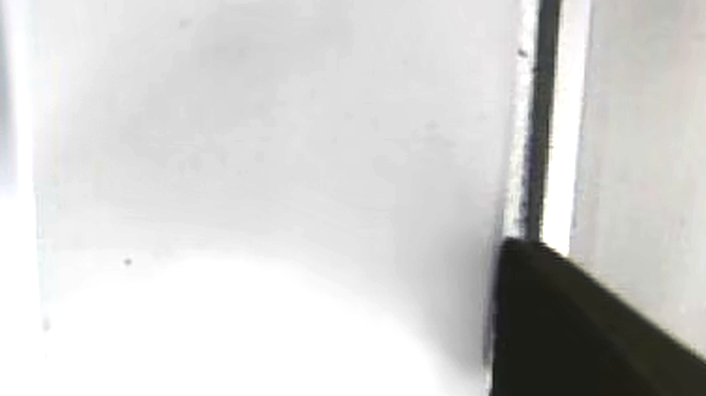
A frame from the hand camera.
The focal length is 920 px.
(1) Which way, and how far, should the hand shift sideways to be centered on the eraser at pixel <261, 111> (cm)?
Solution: right by 0.4cm
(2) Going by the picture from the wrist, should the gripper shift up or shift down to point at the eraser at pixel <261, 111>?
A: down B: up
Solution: B
